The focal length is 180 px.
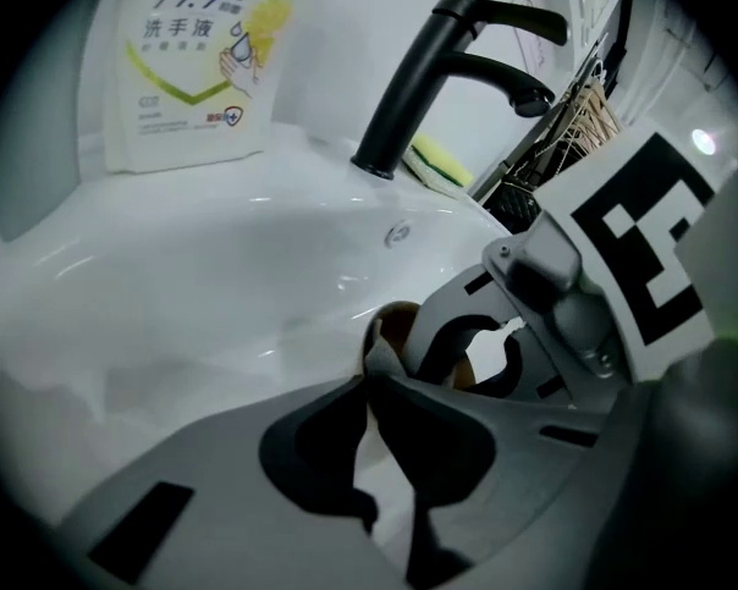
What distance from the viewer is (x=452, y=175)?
0.737 feet

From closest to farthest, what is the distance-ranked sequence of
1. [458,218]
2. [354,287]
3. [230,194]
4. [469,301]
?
[230,194], [469,301], [354,287], [458,218]

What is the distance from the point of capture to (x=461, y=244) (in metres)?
0.305

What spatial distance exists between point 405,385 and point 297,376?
8.9 cm

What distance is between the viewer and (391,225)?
0.474 feet

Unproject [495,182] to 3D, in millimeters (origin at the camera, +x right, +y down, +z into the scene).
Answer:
(385, -341, 439)

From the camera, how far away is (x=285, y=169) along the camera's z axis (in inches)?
3.57

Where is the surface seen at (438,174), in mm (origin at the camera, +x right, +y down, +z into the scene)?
(93, -163, 212)

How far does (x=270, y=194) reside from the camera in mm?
76

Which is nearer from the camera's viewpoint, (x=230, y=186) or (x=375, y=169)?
(x=230, y=186)

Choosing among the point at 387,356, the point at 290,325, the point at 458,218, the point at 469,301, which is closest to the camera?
the point at 469,301

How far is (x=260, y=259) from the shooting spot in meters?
0.088

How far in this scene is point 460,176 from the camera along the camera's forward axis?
0.232m

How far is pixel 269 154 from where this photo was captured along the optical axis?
0.091 meters

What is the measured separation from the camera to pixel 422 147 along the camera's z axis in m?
0.204

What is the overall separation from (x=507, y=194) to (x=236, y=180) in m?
0.642

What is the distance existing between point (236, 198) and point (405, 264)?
17.4cm

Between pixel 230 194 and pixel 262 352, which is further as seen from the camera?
pixel 262 352

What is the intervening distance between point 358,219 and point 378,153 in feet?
0.238

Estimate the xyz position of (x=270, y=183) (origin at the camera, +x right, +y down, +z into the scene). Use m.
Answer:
(-0.050, -0.056, 0.079)

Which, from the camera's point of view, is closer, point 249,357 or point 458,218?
point 249,357

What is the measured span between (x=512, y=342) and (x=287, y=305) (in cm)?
14.0

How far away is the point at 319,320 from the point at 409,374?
0.293 ft
